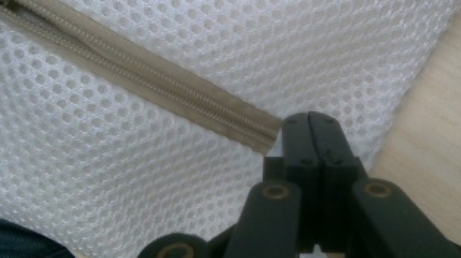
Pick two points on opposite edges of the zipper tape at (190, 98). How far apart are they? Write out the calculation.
Real size ≈ 1.6 cm
Edges: (103, 75), (124, 38)
Size in pixels = √((124 − 103)² + (75 − 38)²) = 43 px
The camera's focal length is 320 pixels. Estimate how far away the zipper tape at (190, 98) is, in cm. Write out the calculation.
Distance from the camera = focal length × real size / size in pixels = 320 × 1.6 / 43 = 11.9 cm
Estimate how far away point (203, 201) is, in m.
0.110
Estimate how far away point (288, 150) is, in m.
0.080
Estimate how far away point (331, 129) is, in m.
0.087
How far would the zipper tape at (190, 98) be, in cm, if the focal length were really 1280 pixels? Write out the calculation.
Distance from the camera = focal length × real size / size in pixels = 1280 × 1.6 / 43 = 47.6 cm
